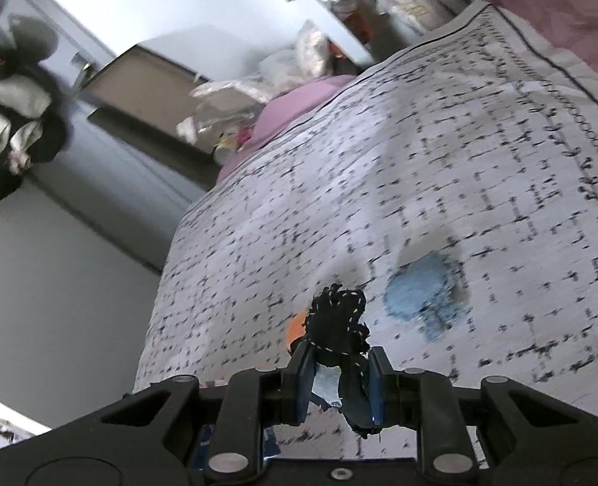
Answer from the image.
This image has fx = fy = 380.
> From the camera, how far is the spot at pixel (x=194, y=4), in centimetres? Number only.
95.5
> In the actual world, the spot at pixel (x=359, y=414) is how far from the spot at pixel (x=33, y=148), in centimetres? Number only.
150.0
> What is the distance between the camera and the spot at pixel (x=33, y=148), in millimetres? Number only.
1142
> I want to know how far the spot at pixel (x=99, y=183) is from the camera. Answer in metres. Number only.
1.453
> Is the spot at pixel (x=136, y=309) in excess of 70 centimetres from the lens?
yes
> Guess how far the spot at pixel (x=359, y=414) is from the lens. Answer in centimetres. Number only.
12.2
